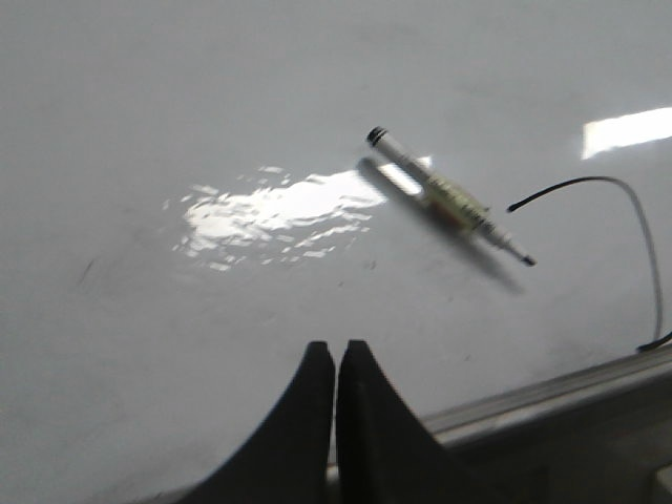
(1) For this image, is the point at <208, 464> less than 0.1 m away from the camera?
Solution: no
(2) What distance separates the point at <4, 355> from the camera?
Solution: 0.245 m
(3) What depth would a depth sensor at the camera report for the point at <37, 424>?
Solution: 0.235 m
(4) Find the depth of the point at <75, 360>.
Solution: 0.251 m
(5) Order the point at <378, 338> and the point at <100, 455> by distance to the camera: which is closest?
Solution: the point at <100, 455>
